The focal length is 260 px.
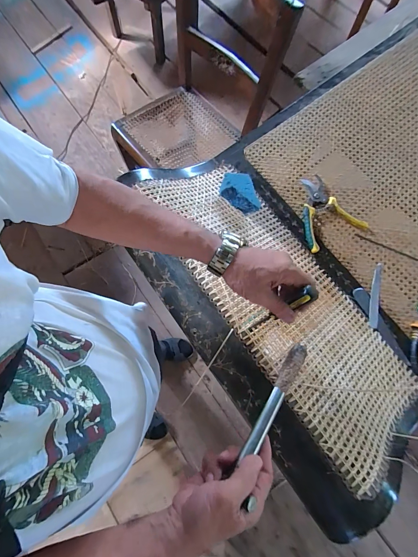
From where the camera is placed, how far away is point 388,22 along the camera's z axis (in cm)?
92.6

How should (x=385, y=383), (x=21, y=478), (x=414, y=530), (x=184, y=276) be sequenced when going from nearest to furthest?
(x=21, y=478)
(x=184, y=276)
(x=385, y=383)
(x=414, y=530)

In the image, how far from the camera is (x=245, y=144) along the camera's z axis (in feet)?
2.40

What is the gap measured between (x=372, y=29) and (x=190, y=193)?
83.4 cm

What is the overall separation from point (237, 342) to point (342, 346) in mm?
239

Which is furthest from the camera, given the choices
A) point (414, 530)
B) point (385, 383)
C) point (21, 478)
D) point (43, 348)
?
point (414, 530)

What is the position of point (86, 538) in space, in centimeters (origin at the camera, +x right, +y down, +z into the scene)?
(-14.5, 30.8, 27.2)

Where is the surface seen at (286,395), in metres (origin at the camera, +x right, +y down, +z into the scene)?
(0.128, 0.202, 0.444)

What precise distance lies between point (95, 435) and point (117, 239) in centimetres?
23.9

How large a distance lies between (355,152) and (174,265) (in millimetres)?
566

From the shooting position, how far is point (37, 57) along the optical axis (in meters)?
1.93

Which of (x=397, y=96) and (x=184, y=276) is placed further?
(x=397, y=96)

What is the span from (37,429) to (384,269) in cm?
72.0

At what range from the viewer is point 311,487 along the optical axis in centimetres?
41.7

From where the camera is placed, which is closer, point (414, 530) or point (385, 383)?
point (385, 383)

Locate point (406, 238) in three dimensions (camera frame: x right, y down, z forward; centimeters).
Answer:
(44.8, -8.5, 66.7)

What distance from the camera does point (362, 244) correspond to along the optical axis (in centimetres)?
66.5

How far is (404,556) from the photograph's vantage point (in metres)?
1.09

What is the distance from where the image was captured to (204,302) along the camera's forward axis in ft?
1.59

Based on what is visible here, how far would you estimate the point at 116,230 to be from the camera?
1.110ft

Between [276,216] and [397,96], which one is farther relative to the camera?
[397,96]

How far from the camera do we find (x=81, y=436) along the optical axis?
0.23m

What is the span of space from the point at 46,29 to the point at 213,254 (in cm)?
265.3
